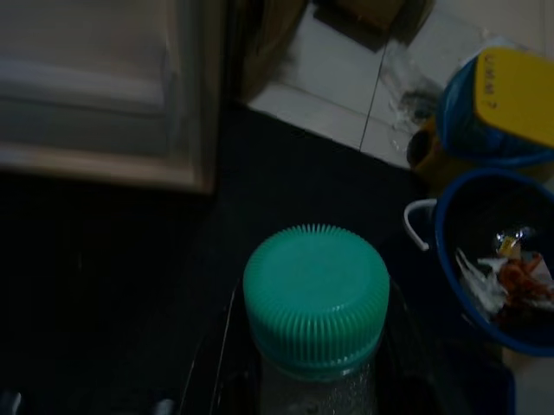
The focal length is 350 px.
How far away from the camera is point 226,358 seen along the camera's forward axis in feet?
0.233

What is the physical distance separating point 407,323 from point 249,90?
2.895 feet

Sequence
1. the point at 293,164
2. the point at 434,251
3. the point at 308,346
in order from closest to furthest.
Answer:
the point at 308,346
the point at 434,251
the point at 293,164

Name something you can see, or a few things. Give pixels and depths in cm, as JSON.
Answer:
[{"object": "green-capped bottle", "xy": [316, 298], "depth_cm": 6.4}]

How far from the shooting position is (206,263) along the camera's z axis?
70.2 cm

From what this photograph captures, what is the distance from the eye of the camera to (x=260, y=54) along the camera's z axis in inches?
33.47

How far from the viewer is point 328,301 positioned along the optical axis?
64 millimetres

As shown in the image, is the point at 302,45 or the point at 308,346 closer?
the point at 308,346

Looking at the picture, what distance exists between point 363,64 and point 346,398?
1115 mm

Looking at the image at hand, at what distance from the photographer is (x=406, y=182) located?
0.898m

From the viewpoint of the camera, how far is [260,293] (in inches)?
2.63

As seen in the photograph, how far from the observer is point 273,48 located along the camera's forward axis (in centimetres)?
91.0

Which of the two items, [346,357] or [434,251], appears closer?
[346,357]

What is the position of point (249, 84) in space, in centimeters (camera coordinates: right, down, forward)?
(-7.0, -30.6, 90.4)

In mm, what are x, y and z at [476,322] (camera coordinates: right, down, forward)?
(311, 187, 547)

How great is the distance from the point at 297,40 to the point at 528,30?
78.2 centimetres

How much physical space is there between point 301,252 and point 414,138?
0.916 meters

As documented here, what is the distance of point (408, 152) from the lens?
0.914 meters
